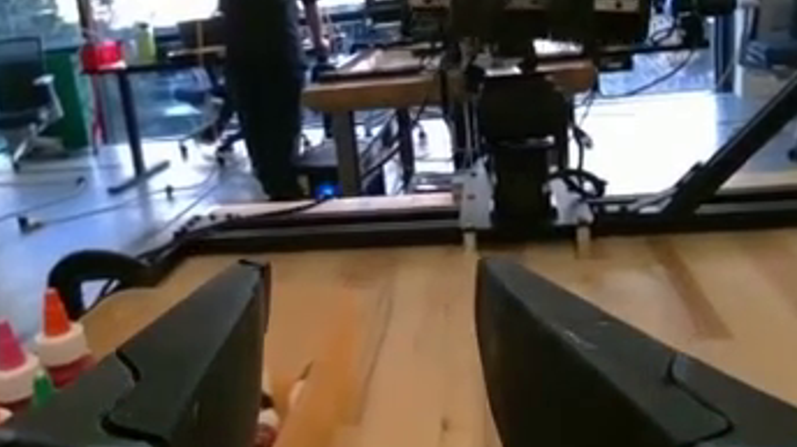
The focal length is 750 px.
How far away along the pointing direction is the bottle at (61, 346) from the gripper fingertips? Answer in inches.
approx. 10.1 in

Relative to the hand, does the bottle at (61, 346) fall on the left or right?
left

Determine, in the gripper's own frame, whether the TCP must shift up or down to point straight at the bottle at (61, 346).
down

